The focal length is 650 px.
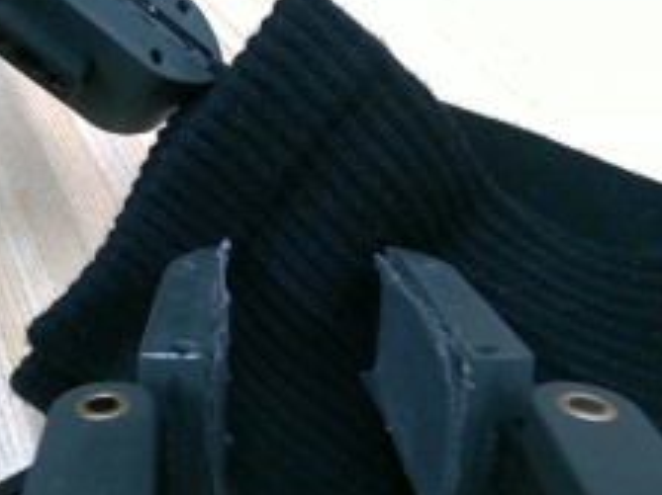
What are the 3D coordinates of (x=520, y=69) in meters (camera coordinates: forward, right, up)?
(0.167, 0.046, 0.044)

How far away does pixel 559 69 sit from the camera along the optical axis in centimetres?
16.6

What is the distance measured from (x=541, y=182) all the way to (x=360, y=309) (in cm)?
4.4

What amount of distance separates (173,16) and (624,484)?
9.5 cm

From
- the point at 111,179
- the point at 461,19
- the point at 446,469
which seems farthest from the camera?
the point at 461,19

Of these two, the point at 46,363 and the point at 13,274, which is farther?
the point at 13,274

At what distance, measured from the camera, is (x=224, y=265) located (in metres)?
0.09

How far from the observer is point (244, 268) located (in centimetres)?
9.8

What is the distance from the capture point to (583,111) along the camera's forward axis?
6.22 inches

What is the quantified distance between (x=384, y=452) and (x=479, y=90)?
102 mm

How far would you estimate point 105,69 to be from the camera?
10.6cm

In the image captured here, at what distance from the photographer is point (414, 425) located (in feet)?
0.28

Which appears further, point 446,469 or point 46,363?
point 46,363

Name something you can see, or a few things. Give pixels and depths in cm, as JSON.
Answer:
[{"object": "ribbed knit", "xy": [333, 203], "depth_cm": 10.6}]

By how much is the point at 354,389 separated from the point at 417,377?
1.6cm

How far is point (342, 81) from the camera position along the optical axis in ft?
0.31

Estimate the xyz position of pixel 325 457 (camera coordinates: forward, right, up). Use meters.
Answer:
(0.091, -0.001, -0.030)

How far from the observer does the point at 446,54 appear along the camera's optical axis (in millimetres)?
172
